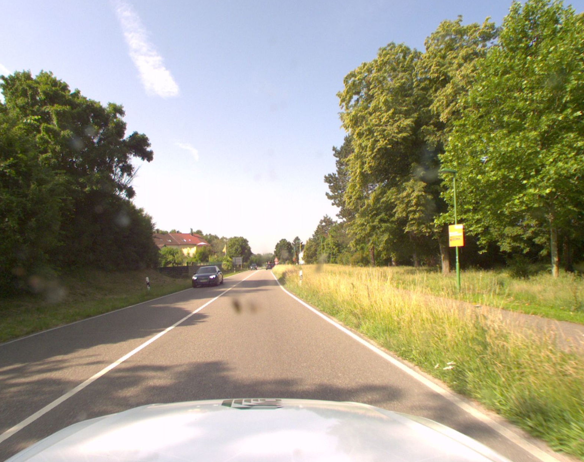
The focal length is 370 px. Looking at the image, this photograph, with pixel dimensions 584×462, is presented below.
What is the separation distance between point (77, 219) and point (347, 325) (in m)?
20.4

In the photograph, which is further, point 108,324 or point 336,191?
point 336,191

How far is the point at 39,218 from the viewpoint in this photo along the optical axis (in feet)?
43.8

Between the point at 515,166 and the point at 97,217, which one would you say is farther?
the point at 97,217

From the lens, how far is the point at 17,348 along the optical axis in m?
6.63

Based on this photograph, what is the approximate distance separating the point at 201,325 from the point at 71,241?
16272mm

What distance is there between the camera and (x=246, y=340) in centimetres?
707

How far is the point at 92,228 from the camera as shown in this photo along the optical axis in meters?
20.8

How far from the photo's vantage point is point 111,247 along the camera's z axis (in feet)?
80.0

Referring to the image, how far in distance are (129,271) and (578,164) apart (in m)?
26.9

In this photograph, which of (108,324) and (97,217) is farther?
(97,217)

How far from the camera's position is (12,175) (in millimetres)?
12886

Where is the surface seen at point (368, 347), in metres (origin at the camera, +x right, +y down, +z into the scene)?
(1.31, 2.05, 6.59)

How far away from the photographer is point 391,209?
101ft

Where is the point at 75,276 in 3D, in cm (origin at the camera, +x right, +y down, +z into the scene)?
(-1239, 256, 1935)

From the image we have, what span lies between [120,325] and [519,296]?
490 inches

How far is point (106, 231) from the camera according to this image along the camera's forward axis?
23.3 metres

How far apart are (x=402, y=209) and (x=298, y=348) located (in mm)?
21843

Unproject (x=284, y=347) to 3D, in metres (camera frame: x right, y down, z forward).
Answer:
(-0.18, 2.07, 6.43)

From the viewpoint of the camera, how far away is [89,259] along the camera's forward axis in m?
22.6

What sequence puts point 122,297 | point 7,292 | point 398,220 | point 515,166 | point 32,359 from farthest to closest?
point 398,220 > point 515,166 > point 122,297 > point 7,292 > point 32,359

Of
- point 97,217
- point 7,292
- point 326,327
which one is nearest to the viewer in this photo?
point 326,327

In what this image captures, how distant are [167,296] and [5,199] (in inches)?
340
